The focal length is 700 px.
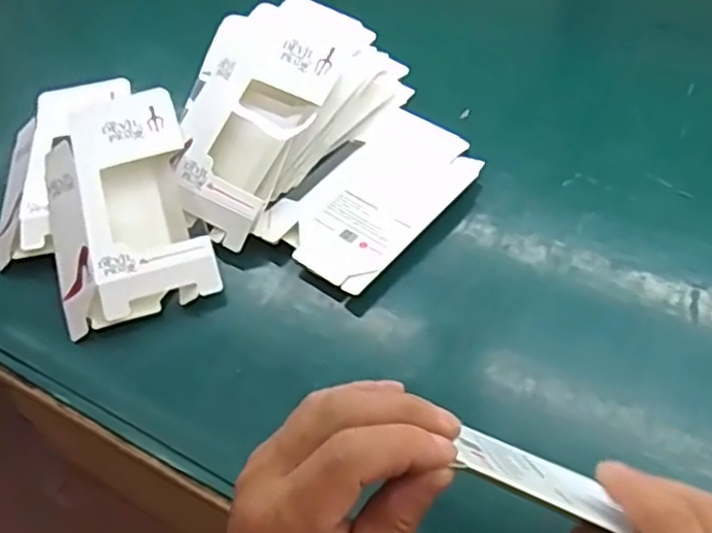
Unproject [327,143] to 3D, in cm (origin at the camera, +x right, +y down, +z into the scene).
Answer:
(-2.8, -12.2, 68.7)

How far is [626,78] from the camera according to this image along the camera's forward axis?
0.757 metres

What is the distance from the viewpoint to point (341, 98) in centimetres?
68.9

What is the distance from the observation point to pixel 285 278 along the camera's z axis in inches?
23.52

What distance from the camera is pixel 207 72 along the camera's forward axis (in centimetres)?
68.4

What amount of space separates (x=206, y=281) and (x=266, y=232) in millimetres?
69

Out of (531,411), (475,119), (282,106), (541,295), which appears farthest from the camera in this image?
(475,119)

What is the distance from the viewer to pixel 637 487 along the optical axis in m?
0.289

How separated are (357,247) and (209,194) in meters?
0.144

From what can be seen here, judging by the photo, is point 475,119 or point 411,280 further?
point 475,119

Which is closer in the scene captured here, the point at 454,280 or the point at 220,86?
the point at 454,280

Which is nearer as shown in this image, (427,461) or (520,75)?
(427,461)

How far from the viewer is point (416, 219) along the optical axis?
0.607 metres

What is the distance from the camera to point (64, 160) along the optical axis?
0.644 m

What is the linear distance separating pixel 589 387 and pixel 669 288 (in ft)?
0.400

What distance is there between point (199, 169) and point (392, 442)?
43.0 cm

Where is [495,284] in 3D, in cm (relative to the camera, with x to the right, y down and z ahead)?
(11.6, 1.4, 57.4)

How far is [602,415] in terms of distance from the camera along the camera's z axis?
0.486 m

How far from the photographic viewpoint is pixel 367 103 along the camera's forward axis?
72.3 cm

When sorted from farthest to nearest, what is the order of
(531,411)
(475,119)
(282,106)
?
(475,119) > (282,106) > (531,411)

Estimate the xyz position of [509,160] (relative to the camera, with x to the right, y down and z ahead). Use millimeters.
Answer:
(151, -105, 677)

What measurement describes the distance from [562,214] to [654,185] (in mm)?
98

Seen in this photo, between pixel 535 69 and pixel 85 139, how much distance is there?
19.39 inches
